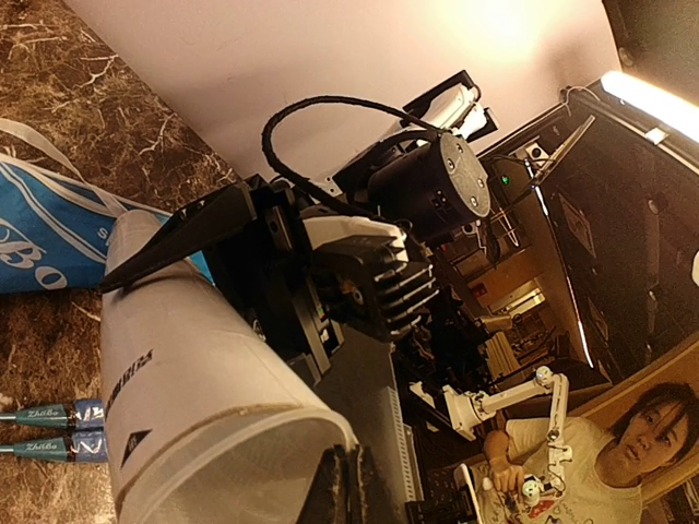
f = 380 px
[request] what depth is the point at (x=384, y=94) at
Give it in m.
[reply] 0.739 m
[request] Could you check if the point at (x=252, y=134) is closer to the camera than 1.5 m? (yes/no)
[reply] Yes
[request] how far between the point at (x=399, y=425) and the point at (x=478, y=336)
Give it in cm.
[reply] 338.2 cm
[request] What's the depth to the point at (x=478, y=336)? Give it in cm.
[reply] 381.7 cm
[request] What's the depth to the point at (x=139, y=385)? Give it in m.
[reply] 0.085 m
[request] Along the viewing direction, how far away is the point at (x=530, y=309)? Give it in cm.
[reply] 450.2 cm
